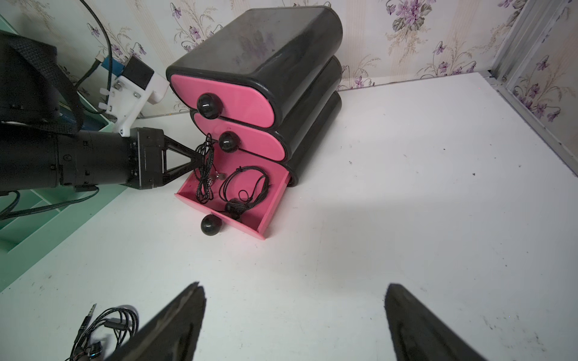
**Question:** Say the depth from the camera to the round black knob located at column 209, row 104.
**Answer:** Around 0.251 m

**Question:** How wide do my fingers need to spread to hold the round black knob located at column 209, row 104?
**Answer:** Around 0.031 m

